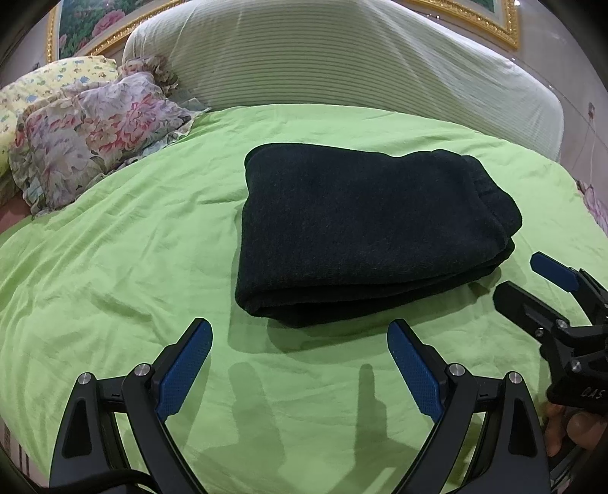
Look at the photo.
Question: At which pixel can you see the striped pale headboard cushion, and how far away, in centimetres?
Answer: (342, 61), 38 centimeters

Question: distance from camera to the black pants at (364, 231), in centimetres? Round it.
Answer: 14

Question: Next: the spot at pixel (351, 208) or the spot at pixel (190, 162), which is closer to the camera?
Answer: spot at pixel (351, 208)

